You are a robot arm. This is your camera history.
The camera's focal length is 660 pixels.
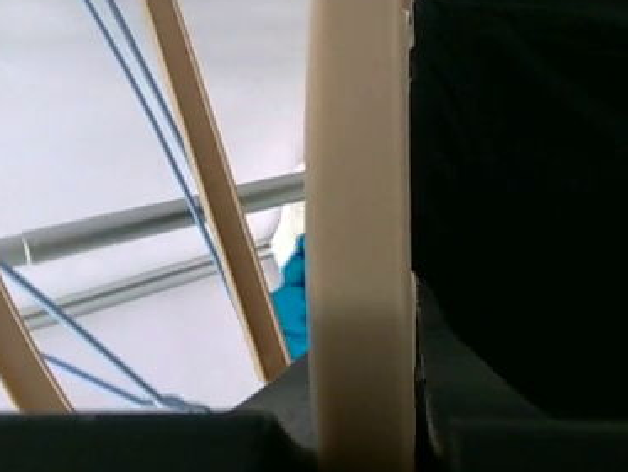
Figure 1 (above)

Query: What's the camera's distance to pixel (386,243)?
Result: 0.065 m
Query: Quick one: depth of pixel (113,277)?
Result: 1.104 m
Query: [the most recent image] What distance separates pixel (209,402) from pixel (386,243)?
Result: 1.073 m
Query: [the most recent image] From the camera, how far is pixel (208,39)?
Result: 0.637 m
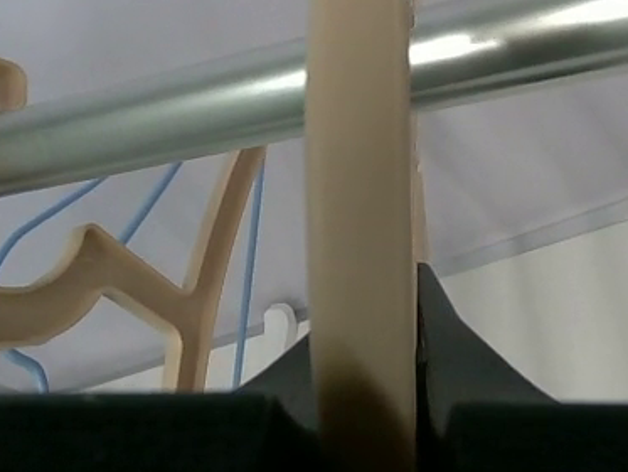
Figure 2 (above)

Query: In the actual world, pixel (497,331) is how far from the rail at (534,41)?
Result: 0.560 m
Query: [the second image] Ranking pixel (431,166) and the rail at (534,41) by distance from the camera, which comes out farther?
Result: pixel (431,166)
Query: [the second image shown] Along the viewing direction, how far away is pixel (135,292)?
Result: 0.221 m
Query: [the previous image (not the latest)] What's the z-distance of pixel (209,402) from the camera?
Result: 1.092 m
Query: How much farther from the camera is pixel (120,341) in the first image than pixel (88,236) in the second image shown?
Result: 0.885 m
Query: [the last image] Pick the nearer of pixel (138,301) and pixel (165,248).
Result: pixel (138,301)
